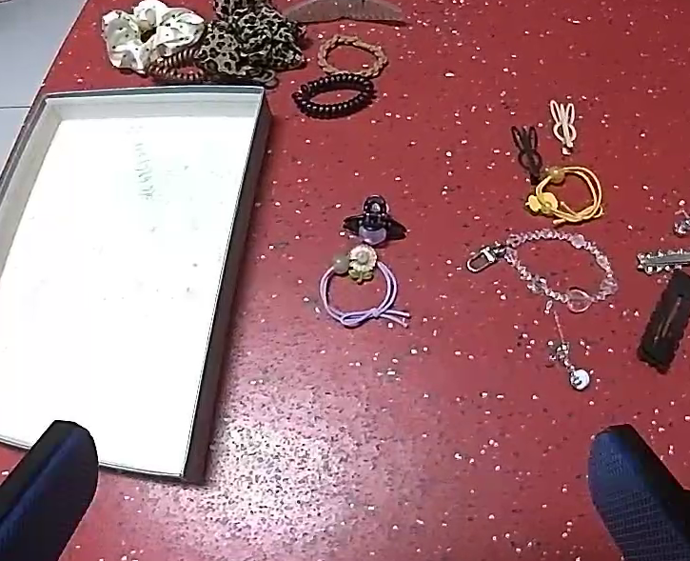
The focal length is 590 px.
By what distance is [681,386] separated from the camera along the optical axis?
357 millimetres

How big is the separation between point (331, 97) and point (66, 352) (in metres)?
0.291

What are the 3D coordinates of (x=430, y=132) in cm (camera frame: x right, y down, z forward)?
(6.8, -11.6, 45.0)

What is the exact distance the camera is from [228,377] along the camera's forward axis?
379 mm

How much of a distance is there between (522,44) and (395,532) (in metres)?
0.420

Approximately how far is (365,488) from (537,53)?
1.290ft

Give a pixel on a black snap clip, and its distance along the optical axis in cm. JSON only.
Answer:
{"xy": [672, 319], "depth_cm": 37.0}

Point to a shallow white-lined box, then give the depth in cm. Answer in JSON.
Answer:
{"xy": [106, 274], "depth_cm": 41.1}

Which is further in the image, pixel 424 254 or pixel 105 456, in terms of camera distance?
pixel 424 254

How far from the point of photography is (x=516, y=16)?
1.653ft

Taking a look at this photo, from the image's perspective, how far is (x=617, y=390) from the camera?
35.9cm

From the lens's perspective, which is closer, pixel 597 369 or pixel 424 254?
pixel 597 369

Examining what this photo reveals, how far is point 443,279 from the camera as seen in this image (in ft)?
1.311

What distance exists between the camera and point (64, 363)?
385mm

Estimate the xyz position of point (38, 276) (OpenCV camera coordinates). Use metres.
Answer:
(-0.239, -0.001, 0.415)

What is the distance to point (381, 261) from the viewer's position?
1.337 ft

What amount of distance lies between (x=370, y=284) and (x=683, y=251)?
0.240m

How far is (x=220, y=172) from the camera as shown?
17.31 inches

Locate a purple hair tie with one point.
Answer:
[363,293]

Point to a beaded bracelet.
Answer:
(553,265)

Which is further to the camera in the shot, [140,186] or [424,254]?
[140,186]
